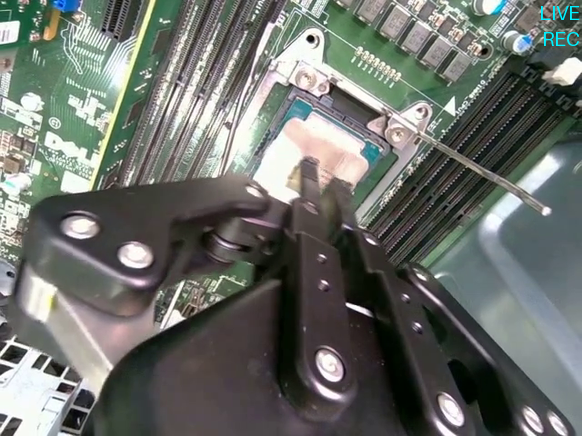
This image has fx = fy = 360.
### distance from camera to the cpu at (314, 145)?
approximately 15.6cm

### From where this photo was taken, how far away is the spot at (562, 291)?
approximately 13.7cm

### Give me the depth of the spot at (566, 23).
approximately 13.7cm

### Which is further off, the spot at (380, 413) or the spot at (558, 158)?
the spot at (558, 158)

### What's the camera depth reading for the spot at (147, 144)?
approximately 16.3cm

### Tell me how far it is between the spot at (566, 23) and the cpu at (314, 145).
approximately 10.7cm

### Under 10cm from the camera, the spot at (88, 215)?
yes

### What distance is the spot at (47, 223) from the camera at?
approximately 6.3cm

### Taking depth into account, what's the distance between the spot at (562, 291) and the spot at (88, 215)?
approximately 16.2cm

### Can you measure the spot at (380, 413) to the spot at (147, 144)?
approximately 14.3cm

